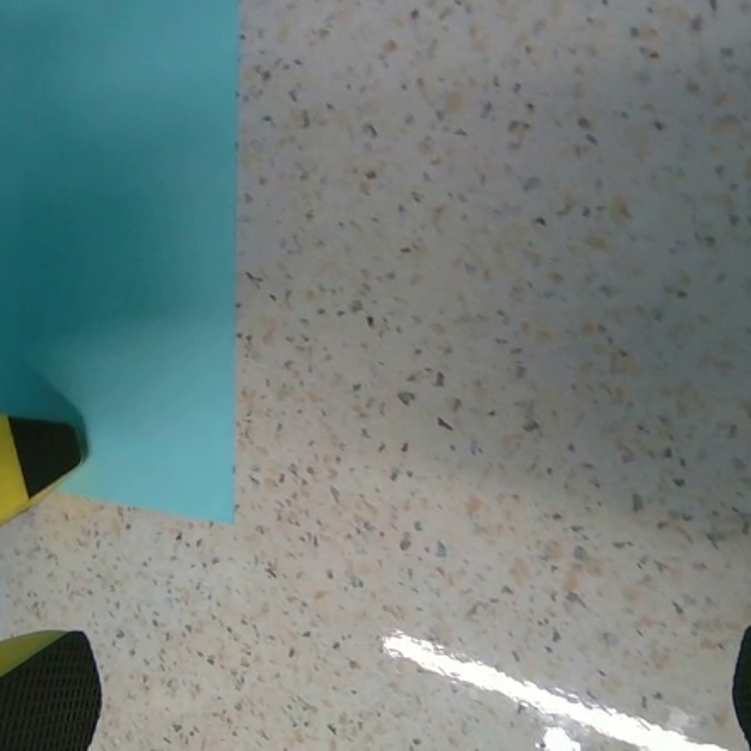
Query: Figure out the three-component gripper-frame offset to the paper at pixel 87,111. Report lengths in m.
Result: left: 0.11 metres, then up: 0.07 metres, then forward: 0.18 metres
